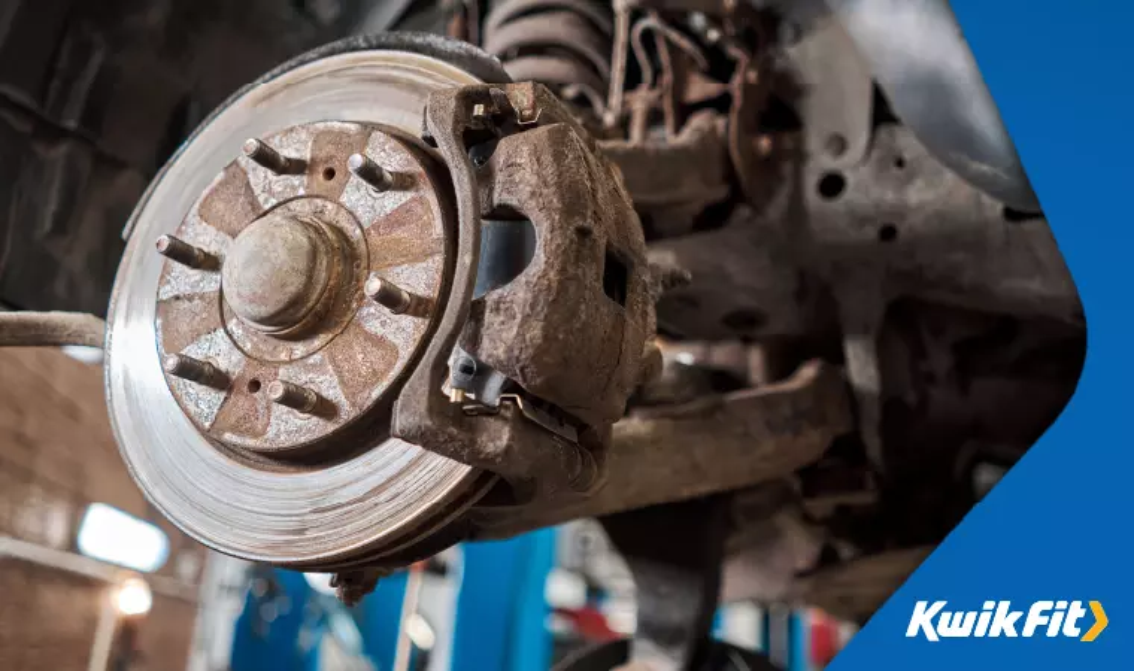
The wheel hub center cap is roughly 2.4 inches across.
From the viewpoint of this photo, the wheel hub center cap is 31.0 inches away.
